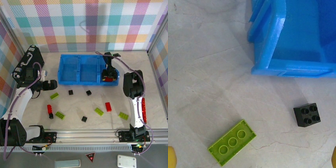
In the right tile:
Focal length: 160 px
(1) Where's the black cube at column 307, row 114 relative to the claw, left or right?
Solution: Going by the photo, right.
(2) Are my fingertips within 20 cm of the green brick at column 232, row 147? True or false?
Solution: true
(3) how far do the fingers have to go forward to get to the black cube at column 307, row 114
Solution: 140 mm forward.
